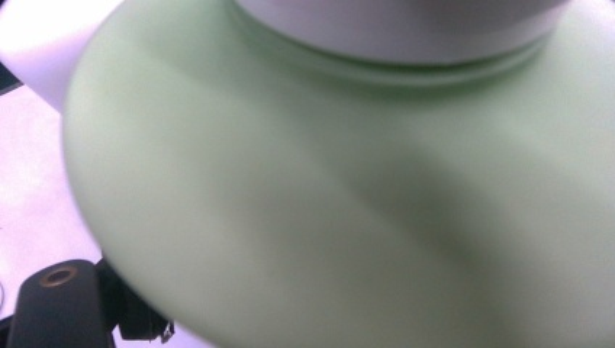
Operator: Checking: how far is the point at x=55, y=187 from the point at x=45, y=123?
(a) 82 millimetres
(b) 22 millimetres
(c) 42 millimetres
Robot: a
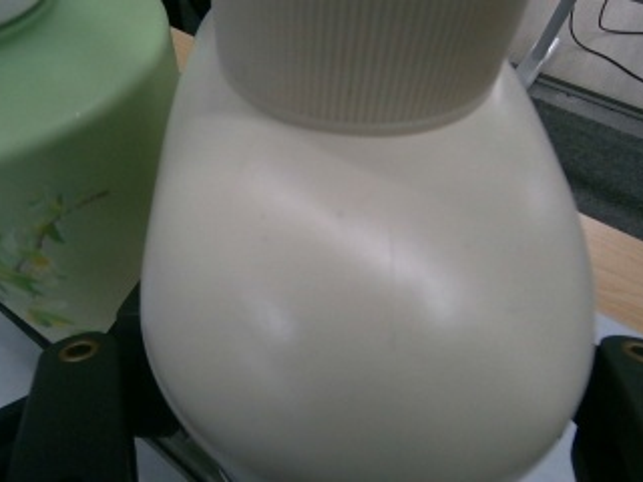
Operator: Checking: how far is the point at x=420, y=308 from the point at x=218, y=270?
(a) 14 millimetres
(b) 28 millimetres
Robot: b
